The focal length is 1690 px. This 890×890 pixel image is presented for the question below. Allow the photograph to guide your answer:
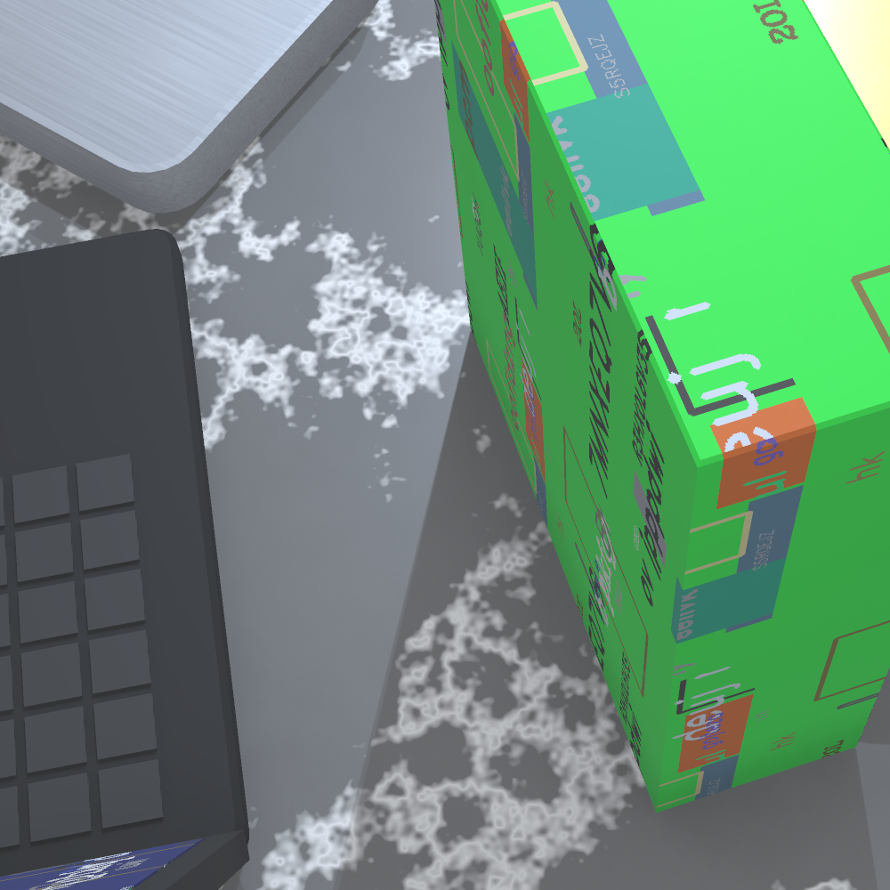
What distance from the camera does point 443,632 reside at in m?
0.47

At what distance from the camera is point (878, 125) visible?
0.41m

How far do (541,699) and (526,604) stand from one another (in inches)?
1.12

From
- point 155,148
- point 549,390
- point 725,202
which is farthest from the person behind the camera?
point 155,148

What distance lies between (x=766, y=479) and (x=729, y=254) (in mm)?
40

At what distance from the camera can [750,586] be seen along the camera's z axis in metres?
0.33

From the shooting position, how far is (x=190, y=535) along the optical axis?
483 millimetres

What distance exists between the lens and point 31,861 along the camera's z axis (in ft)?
1.44

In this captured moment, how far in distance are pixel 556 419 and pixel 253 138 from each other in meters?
0.21

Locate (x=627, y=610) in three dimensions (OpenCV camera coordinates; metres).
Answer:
(0.042, 0.039, 0.393)

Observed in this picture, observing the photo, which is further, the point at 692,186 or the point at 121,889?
the point at 121,889

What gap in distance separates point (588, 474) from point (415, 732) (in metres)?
0.11

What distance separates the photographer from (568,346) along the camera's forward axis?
1.192 feet

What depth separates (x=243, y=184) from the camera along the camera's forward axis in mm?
559

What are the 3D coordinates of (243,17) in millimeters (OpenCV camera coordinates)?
(-71, -150, 591)

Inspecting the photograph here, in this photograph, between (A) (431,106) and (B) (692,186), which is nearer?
(B) (692,186)

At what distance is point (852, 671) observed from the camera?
39.4 centimetres

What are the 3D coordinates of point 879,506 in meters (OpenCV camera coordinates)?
(0.081, 0.012, 0.315)

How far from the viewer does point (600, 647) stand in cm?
45.4

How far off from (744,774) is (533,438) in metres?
0.10

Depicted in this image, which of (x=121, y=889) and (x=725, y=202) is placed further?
(x=121, y=889)

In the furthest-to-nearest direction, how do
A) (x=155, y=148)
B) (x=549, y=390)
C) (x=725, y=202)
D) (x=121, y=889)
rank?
1. (x=155, y=148)
2. (x=549, y=390)
3. (x=121, y=889)
4. (x=725, y=202)

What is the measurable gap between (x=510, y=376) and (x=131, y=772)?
0.15 meters
